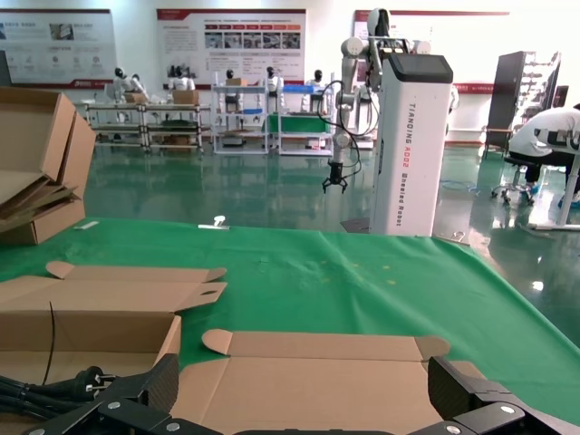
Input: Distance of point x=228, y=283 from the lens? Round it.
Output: 60 centimeters
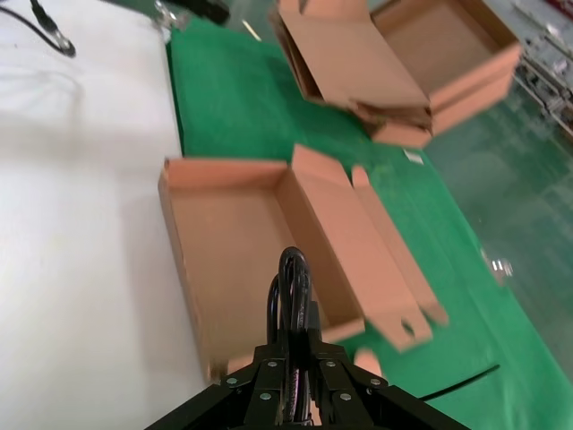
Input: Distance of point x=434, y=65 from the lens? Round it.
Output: 71 centimeters
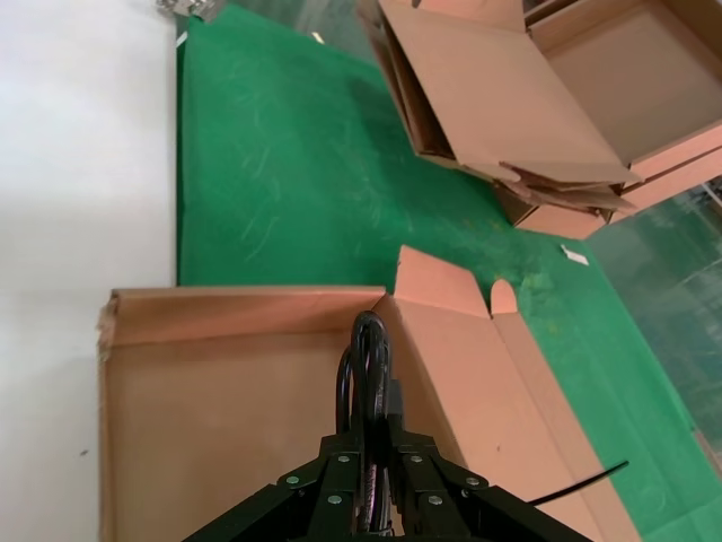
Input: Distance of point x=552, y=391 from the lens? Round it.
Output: 43 centimeters
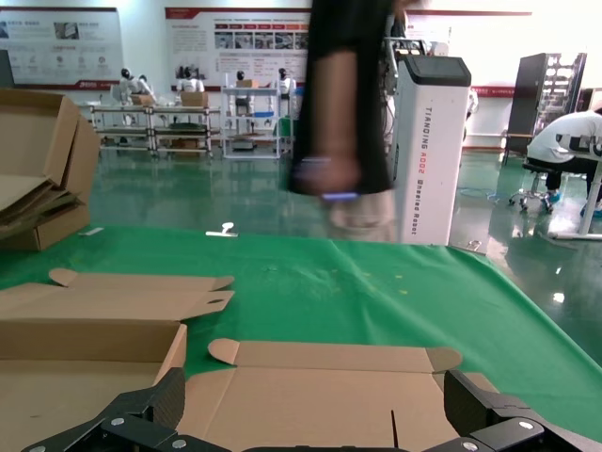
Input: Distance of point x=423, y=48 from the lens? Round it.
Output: 195 centimeters
